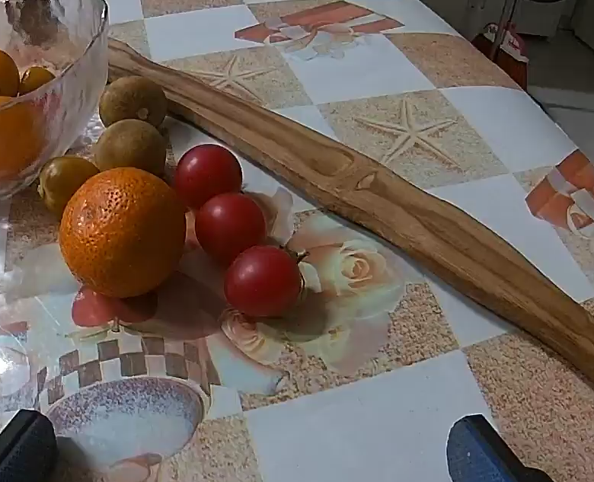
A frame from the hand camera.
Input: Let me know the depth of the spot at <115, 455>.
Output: About 0.10 meters.
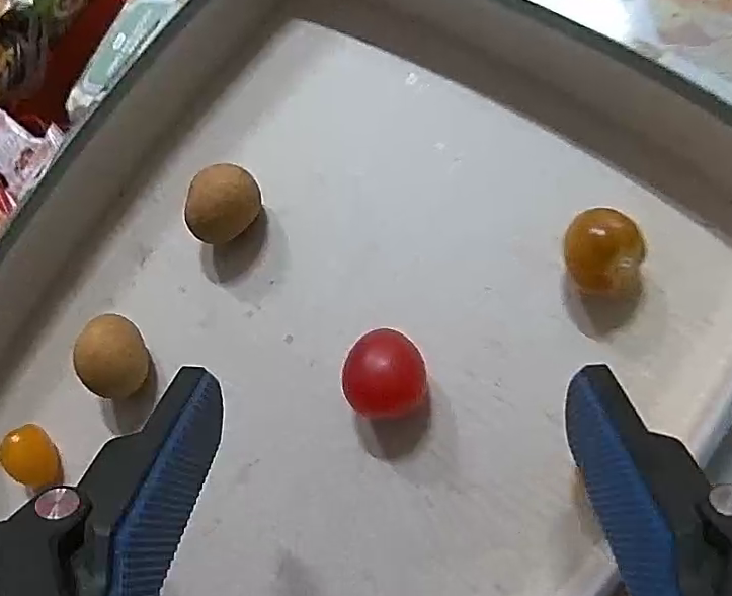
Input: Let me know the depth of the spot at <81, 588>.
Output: About 0.07 meters.
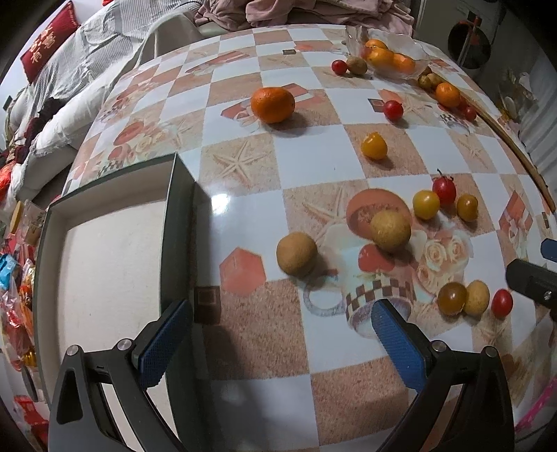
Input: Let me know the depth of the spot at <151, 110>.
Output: About 0.21 meters.
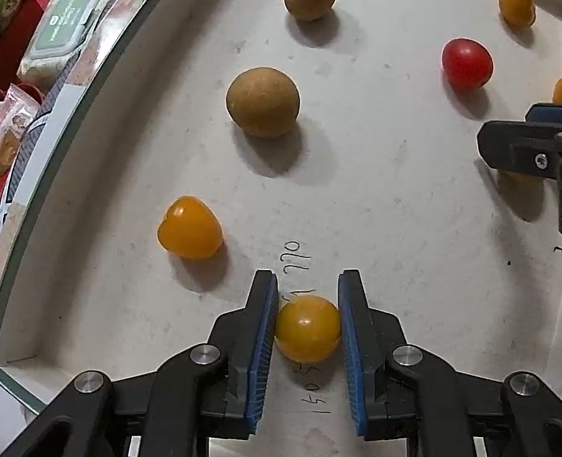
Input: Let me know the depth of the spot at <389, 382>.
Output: About 0.08 meters.
